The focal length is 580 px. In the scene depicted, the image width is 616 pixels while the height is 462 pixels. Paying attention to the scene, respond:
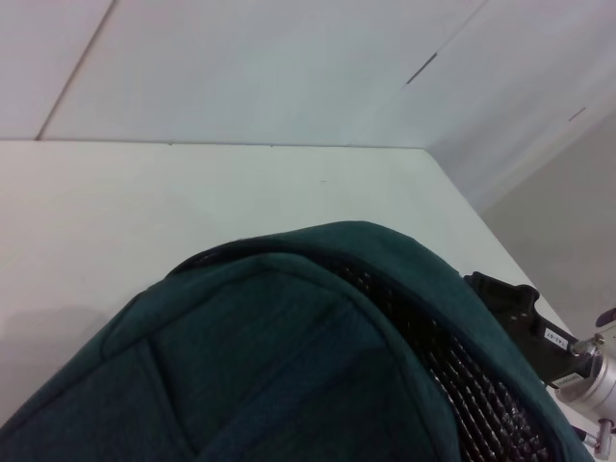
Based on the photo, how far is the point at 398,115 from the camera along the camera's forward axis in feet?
2.307

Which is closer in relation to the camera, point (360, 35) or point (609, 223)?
point (360, 35)

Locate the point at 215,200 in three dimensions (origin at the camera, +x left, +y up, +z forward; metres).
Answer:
(0.071, 0.027, 0.477)

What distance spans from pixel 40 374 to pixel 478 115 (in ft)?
2.422

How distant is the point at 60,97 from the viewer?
0.371m

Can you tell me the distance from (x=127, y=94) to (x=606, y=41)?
80.9 centimetres

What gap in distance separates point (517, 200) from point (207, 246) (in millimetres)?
1432

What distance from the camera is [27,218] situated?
351mm

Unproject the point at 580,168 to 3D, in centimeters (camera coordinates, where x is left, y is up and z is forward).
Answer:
(-75.1, 17.5, 159.5)

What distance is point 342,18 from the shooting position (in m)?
0.465

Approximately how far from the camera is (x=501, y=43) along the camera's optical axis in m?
0.689

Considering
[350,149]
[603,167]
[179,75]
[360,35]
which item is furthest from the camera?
[603,167]

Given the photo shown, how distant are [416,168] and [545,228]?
1.008 metres

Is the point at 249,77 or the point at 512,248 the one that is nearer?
the point at 249,77

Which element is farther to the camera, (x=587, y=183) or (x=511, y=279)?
(x=587, y=183)

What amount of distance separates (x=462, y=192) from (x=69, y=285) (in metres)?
1.084

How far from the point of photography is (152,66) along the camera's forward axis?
0.392 m

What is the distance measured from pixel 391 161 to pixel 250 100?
1.032 ft

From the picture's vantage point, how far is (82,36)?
33.8 centimetres

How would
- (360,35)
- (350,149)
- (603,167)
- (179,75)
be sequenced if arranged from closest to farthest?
(179,75), (360,35), (350,149), (603,167)

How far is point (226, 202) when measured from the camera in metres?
0.487

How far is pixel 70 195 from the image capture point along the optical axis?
383 millimetres

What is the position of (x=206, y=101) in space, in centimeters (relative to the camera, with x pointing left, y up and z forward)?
(7.5, 10.4, 46.0)
